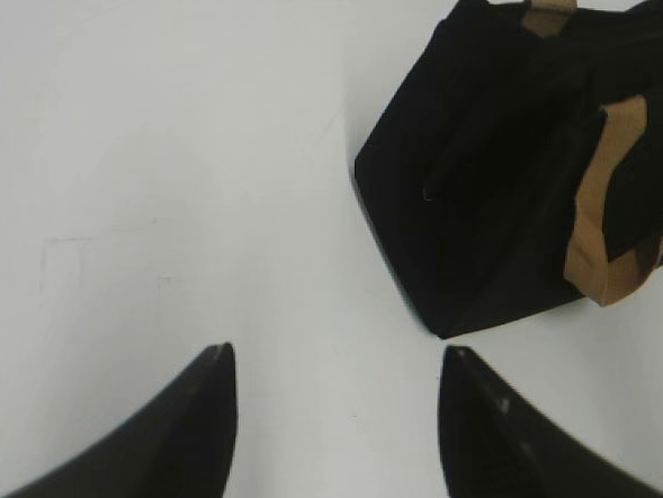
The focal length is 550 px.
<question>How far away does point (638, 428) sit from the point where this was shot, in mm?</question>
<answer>Around 371 mm</answer>
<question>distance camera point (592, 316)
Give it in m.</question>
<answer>Around 0.405 m</answer>
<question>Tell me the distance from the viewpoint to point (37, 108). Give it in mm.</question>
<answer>Around 400 mm</answer>
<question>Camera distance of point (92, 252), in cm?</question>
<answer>Around 35.5 cm</answer>
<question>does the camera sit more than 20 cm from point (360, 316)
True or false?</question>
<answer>True</answer>
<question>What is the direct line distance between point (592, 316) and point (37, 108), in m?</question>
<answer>Around 0.428 m</answer>
